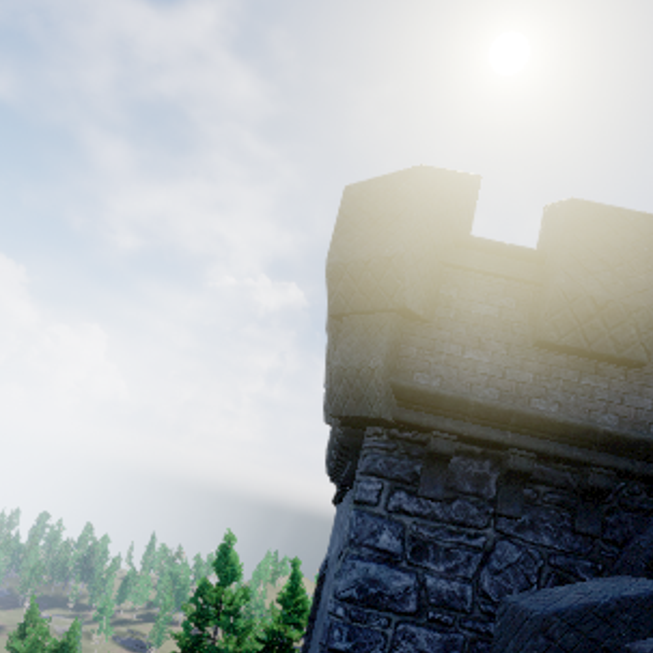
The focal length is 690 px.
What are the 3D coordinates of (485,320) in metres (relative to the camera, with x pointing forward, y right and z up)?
(8.85, 2.02, 0.03)

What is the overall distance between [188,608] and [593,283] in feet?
104

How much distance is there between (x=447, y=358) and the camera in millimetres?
8701

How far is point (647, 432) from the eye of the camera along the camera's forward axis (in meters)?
8.46

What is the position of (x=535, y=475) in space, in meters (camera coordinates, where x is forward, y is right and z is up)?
(8.75, 2.70, -1.96)

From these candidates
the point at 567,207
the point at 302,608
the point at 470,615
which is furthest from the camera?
the point at 302,608

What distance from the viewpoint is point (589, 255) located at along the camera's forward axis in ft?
28.1

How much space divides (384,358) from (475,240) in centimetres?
203

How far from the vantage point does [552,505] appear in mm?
8644

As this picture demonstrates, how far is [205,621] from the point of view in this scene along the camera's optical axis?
3282 centimetres

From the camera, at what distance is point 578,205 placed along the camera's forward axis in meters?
8.74

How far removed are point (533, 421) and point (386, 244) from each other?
284cm

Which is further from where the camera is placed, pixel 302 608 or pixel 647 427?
pixel 302 608

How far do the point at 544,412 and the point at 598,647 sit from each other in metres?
3.24

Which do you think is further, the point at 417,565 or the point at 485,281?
the point at 485,281

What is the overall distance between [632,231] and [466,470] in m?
3.54

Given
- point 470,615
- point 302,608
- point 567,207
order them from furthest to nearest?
point 302,608, point 567,207, point 470,615

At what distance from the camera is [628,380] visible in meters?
8.64

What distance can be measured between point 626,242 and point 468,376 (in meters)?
2.45

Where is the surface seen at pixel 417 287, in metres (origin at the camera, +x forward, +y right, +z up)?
(8.63, 1.11, 0.42)

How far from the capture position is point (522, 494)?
28.1ft

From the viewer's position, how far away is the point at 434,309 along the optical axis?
29.1 ft
